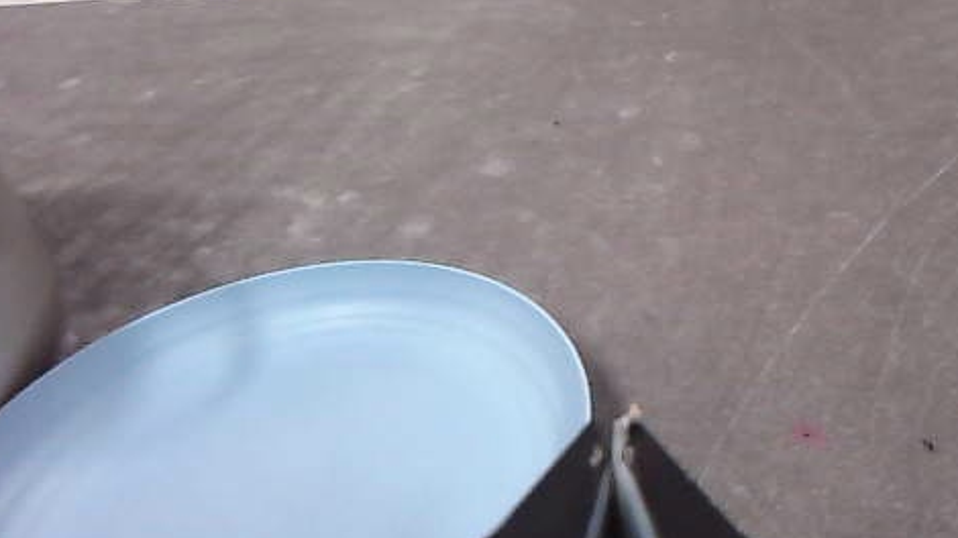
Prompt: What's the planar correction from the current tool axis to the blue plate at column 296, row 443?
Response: 107 millimetres left; 96 millimetres down.

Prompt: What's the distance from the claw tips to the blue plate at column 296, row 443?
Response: About 211 millimetres.

